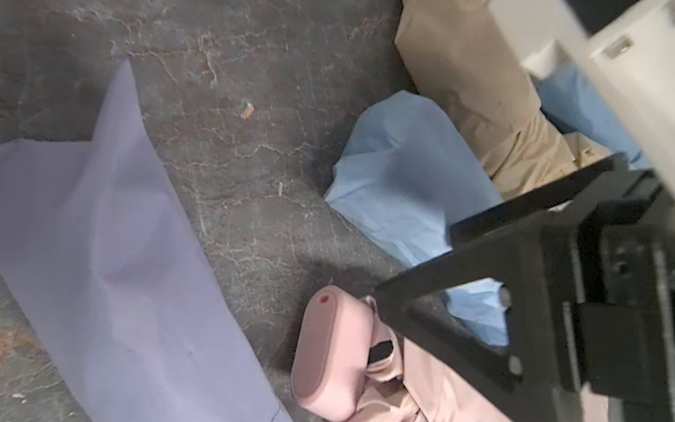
Operator: Which sits closer to the camera, pixel column 524, row 266 or pixel column 260, row 258, in this frame?
Robot: Pixel column 524, row 266.
Operator: 100 mm: is pixel column 165, row 48 farther than that from the camera?
Robot: Yes.
Operator: Guess how far pixel column 110, row 119 is from the lens. (in mm)
Robot: 160 mm.
Operator: How much farther from the camera is pixel column 112, row 45 than pixel column 664, row 151? (in mm)
Robot: 43 mm.
Operator: Work out how far pixel column 470, row 375 is from the camera's viewpoint. (in mm)
Robot: 209 mm.
